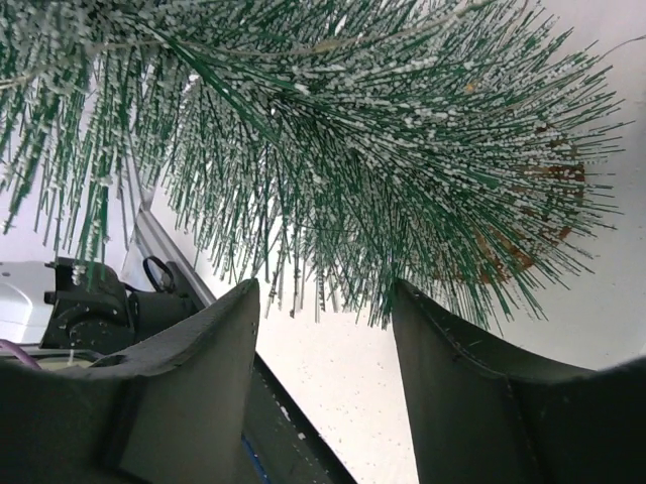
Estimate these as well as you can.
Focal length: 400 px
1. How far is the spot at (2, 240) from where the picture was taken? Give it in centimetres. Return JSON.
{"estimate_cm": 60.1}
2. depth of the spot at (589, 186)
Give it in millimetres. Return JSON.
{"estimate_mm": 180}
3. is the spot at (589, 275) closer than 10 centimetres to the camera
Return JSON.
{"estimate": false}
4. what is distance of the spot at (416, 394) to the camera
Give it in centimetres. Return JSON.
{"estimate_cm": 10.5}
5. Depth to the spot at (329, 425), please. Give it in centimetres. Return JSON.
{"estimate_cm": 28.2}
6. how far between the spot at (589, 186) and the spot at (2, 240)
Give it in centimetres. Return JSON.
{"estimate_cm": 75.1}
